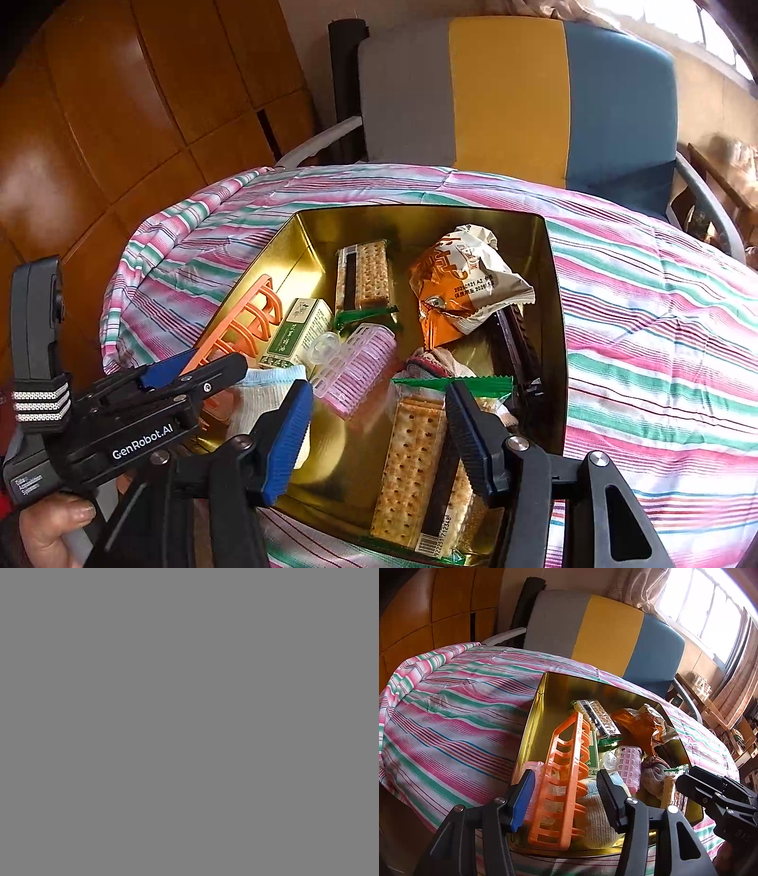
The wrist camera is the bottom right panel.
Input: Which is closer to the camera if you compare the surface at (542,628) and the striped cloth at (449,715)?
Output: The striped cloth at (449,715) is in front.
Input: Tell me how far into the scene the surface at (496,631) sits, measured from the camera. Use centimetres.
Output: 107.3 cm.
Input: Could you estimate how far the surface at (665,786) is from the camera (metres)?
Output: That's 0.148 m.
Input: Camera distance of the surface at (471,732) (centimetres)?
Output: The surface at (471,732) sits about 19.7 cm away.
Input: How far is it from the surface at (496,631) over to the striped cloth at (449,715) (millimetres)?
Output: The distance is about 1399 mm.
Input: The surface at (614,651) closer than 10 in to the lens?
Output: No
